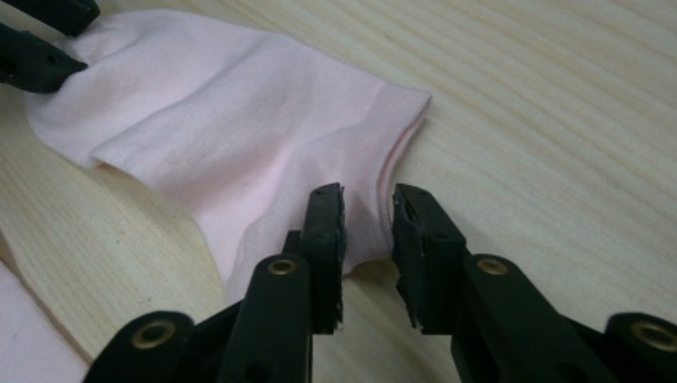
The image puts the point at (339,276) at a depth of 0.076m.
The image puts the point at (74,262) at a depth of 0.126m.
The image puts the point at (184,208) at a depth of 0.113m.
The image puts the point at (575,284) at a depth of 0.109m.
